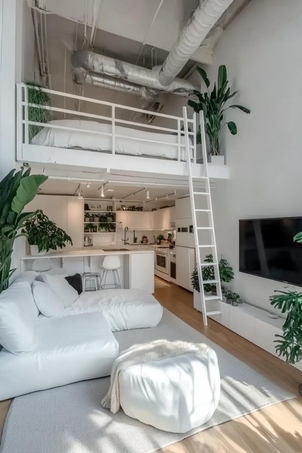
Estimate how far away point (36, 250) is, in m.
3.924
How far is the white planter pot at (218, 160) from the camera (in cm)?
392.0
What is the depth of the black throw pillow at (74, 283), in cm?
372.1
